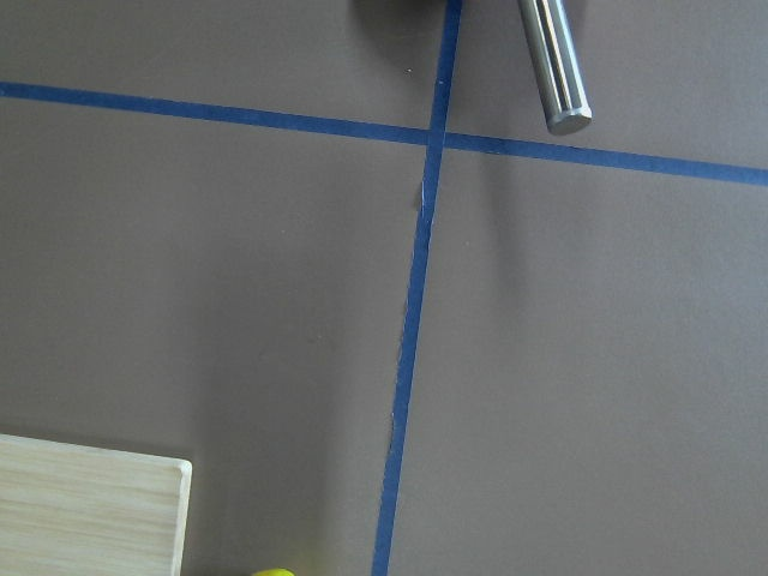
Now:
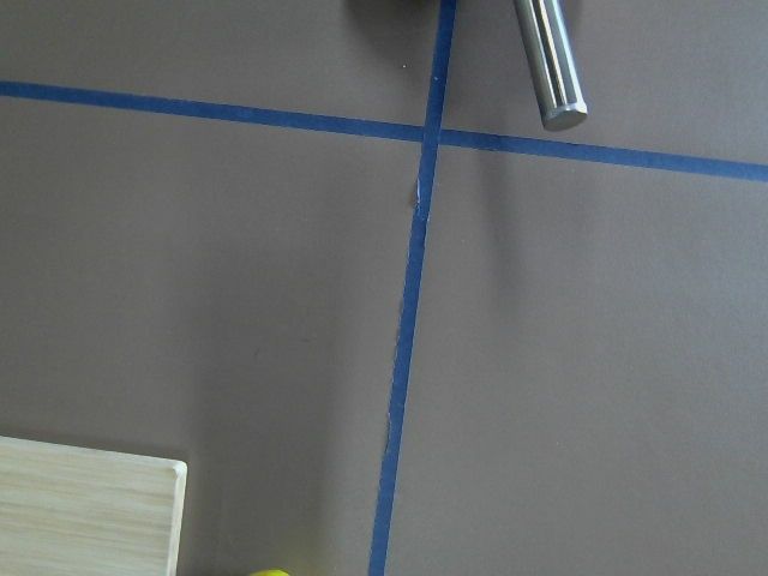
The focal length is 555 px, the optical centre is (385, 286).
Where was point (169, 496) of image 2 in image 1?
[174, 495]
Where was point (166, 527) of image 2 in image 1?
[171, 526]
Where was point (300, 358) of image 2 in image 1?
[305, 358]
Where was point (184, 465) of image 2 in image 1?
[188, 464]
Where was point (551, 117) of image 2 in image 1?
[556, 121]
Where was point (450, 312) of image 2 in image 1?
[454, 314]
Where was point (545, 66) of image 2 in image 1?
[550, 71]
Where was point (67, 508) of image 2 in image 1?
[73, 506]
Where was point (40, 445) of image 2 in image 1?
[46, 444]
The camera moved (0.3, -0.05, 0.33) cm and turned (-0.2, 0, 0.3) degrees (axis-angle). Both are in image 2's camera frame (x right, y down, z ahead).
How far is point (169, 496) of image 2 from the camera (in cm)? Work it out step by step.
Match in image 1: (174, 495)
Lens distortion: small
With the camera's turn undone = (174, 495) rotated by (0.2, 0, -0.3) degrees = (175, 494)
Shift in x = 175 - 169 = 6 px, too small to triangulate
Estimated depth ≈ 34.8 cm
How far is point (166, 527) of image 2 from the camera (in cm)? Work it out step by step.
Match in image 1: (171, 526)
Lens distortion: small
With the camera's turn undone = (171, 526) rotated by (0.2, 0, -0.3) degrees = (173, 525)
Shift in x = 173 - 166 = 7 px, too small to triangulate
Estimated depth ≈ 34.7 cm
